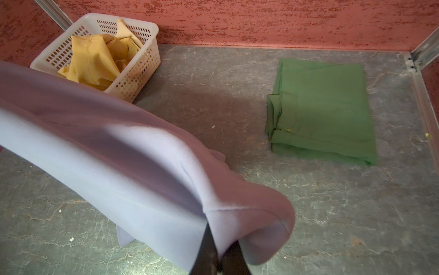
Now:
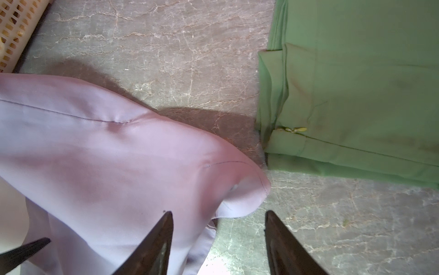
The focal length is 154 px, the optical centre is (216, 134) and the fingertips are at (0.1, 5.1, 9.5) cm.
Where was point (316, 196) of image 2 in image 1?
[300, 169]
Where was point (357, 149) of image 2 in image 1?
[317, 140]
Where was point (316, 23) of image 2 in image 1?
[296, 83]
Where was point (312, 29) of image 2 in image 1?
[294, 85]
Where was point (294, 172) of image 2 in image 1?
[287, 155]
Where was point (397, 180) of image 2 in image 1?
[342, 158]
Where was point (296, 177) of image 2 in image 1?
[288, 158]
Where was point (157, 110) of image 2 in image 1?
[211, 121]
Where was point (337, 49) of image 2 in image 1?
[307, 95]
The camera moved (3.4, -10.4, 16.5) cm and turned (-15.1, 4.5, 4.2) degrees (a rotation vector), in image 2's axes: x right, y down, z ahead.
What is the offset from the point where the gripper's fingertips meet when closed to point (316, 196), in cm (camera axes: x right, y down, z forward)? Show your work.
In image 1: (300, 169)
Lens distortion: small
Corrected for the turn = (300, 169) rotated by (15.1, -4.5, -4.2) degrees = (284, 122)
Parallax in y = 122 - 196 = -74 px
Pixels from centre = 122 - 134 = -12 px
Depth = (focal length · move down - pixels from centre · move ahead) / parallax = (154 · (-10.4) - (-12) · 16.5) / (-74) = (-1601.6 - (-198)) / (-74) = -1403.6 / (-74) = 19.0 cm
Right of the camera ≈ 12.3 cm
Down from the camera ≈ 7.1 cm
From the fingertips = (right, down, depth) - fingertips = (12.3, 7.1, 19.0) - (0.1, 5.1, 9.5) = (12.2, 2.0, 9.5) cm
Would closing now pinch that exact spot? no
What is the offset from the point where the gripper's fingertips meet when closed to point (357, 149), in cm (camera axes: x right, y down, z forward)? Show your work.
In image 1: (317, 140)
Lens distortion: small
Corrected for the turn = (317, 140) rotated by (15.1, -4.5, -4.2) degrees = (302, 93)
Parallax in y = 93 - 149 = -56 px
Pixels from centre = 93 - 134 = -41 px
Depth = (focal length · move down - pixels from centre · move ahead) / parallax = (154 · (-10.4) - (-41) · 16.5) / (-56) = (-1601.6 - (-676.5)) / (-56) = -925.1 / (-56) = 16.5 cm
Right of the camera = (x - centre x) · depth / focal length = (357 - 216) · 16.5 / 154 = 15.1 cm
Down from the camera = (y - centre y) · depth / focal length = (149 - 134) · 16.5 / 154 = 1.6 cm
From the fingertips = (right, down, depth) - fingertips = (15.1, 1.6, 16.5) - (0.1, 5.1, 9.5) = (15.0, -3.5, 7.0) cm
Would closing now pinch that exact spot? no
